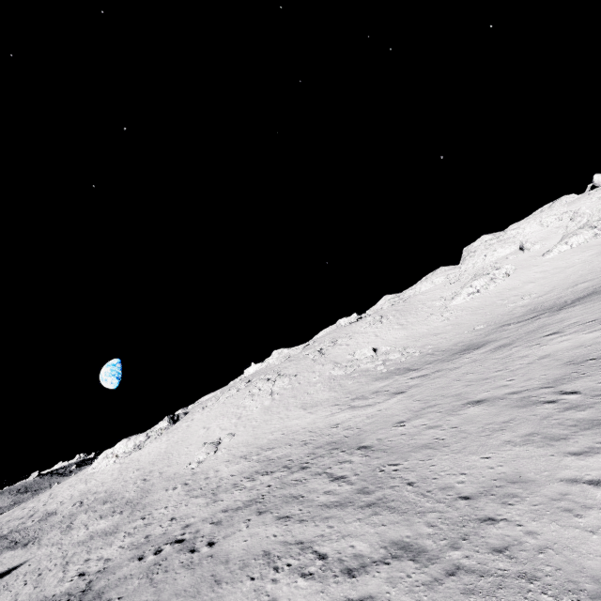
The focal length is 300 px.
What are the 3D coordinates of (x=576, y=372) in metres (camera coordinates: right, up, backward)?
(13.61, -3.55, -14.84)

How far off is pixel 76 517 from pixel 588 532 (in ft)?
124

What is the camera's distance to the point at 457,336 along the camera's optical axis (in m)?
35.0

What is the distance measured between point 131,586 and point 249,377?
42.3m

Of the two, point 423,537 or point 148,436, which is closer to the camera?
point 423,537

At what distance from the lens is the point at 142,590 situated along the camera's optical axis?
12.3 meters

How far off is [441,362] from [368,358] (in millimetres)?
10884

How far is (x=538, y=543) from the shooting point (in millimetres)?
7473

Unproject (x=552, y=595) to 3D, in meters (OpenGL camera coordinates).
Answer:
(5.24, -6.14, -6.25)

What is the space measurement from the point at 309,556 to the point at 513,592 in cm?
597

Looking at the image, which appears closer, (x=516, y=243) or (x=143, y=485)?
(x=143, y=485)

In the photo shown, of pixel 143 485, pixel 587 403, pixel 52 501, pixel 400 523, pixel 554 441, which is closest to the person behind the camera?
pixel 400 523

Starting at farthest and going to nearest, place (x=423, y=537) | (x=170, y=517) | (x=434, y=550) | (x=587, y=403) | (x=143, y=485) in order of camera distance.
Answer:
(x=143, y=485) → (x=170, y=517) → (x=587, y=403) → (x=423, y=537) → (x=434, y=550)

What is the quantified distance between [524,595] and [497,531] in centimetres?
191

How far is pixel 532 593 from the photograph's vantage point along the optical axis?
21.1ft

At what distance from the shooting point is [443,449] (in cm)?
1317

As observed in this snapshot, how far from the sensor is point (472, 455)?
11.9 m

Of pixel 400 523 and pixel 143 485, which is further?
pixel 143 485

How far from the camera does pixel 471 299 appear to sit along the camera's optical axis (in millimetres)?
45875

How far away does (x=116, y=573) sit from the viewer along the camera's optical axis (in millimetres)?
14977

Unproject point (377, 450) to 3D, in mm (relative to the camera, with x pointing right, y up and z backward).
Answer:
(4052, -7835, -15719)

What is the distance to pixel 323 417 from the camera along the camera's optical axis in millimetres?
27078

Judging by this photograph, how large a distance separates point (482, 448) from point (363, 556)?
6396 millimetres
